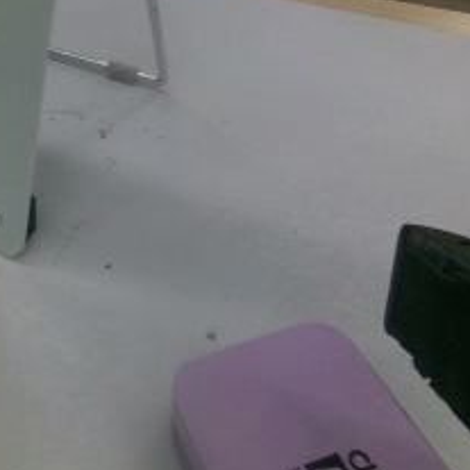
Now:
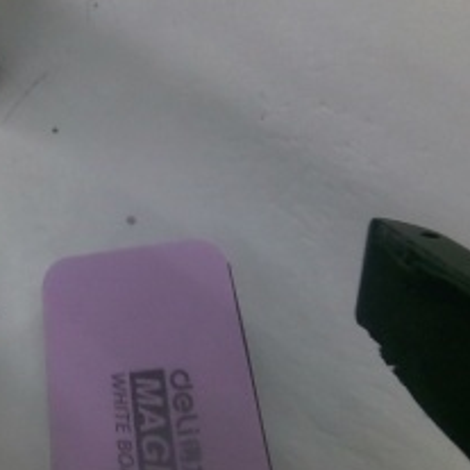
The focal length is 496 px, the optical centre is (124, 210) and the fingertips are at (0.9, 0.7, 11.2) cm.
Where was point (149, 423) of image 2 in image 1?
out of view
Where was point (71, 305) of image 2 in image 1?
[213, 405]
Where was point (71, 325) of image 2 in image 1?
[221, 426]
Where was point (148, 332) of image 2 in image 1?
[304, 417]
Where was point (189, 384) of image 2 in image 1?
[372, 464]
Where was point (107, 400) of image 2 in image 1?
out of view
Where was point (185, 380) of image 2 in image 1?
[365, 460]
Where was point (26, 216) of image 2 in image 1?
[100, 349]
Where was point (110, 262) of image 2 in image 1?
[237, 355]
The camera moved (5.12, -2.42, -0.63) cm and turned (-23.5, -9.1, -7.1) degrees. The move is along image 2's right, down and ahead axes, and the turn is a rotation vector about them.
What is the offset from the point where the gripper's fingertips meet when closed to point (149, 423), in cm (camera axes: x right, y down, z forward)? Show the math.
Match in image 1: out of view, so can't triangulate
Depth ≈ 11.5 cm
Right of the camera = (x − centre x) × depth ÷ focal length = (149 − 124) × 11.5 ÷ 496 = 0.6 cm
Down from the camera = (y − centre y) × depth ÷ focal length = (423 − 210) × 11.5 ÷ 496 = 4.9 cm
Offset = (right, down, depth) − fingertips = (0.6, 4.9, 11.5) − (0.9, 0.7, 11.2) = (-0.3, 4.2, 0.3) cm
Between the fingers? no
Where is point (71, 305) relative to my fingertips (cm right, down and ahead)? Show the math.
Match in image 1: (213, 405)
Lens distortion: small
Without the rotation = (213, 405) rotated by (23.5, 9.1, 7.1) degrees = (276, 209)
Disparity in x = 276 − 71 = 205 px
Pixels from centre = 276 − 124 = 152 px
Depth = (focal length × move right − pixels from centre × move ahead) ÷ disparity = (496 × 5.12 − 152 × (-0.63)) ÷ 205 = (2539.52 − (-95.76)) ÷ 205 = 2635.28 ÷ 205 = 12.9 cm
Right of the camera = (x − centre x) × depth ÷ focal length = (71 − 124) × 12.9 ÷ 496 = -1.4 cm
Down from the camera = (y − centre y) × depth ÷ focal length = (305 − 210) × 12.9 ÷ 496 = 2.5 cm
Offset = (right, down, depth) − fingertips = (-1.4, 2.5, 12.9) − (0.9, 0.7, 11.2) = (-2.3, 1.8, 1.7) cm
Between the fingers? no
